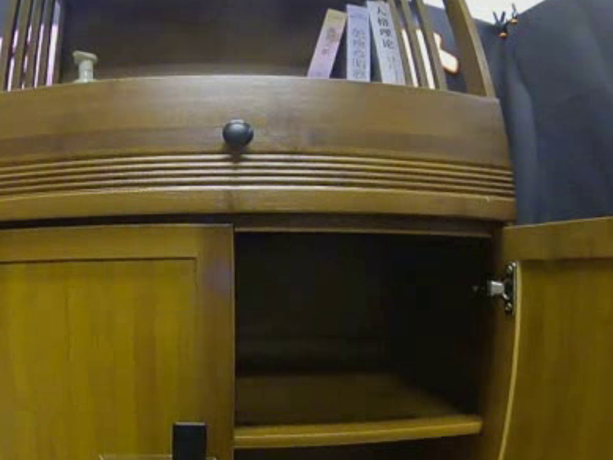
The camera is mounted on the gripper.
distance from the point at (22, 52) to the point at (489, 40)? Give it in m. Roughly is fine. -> Straight-line distance, the point at (22, 52) to the point at (489, 40): 1.21 meters.
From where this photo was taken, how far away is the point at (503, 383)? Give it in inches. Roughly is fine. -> Measured from the camera, the point at (503, 383) is 18 inches away.
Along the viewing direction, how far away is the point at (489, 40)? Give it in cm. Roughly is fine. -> The estimated depth of the point at (489, 40) from the camera is 131 centimeters.
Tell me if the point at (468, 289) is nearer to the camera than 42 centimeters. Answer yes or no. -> no
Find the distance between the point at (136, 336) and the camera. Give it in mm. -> The depth of the point at (136, 336) is 413 millimeters.
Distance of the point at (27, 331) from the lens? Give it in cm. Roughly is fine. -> The camera sees the point at (27, 331) at a depth of 39 centimeters.
